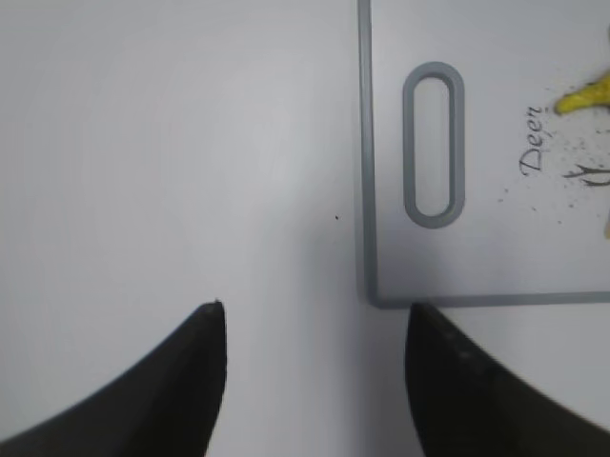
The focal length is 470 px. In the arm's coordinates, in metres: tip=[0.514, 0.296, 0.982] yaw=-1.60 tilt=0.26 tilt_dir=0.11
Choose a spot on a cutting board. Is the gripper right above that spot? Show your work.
Cutting board: pixel (524, 243)
Spot straight below the gripper: (322, 229)
Gap right in the picture: about 0.137 m
Gap up in the picture: about -0.006 m
Picture right, in the arm's axes = (cos(yaw), sin(yaw)) = (cos(-1.60), sin(-1.60)) = (-0.029, -1.000)
Picture up, in the arm's axes = (-sin(yaw), cos(yaw)) = (1.000, -0.029)
Move = gap right * picture right + gap up * picture up = 0.137 * (-0.029, -1.000) + (-0.006) * (1.000, -0.029) = (-0.010, -0.137) m
Target = tip + move = (0.514, 0.296) + (-0.010, -0.137) = (0.504, 0.159) m
Distance to move = sqrt((-0.010)^2 + (-0.137)^2) = 0.137 m
Lined up (within 0.02 m)? 0.137 >= 0.02, so no
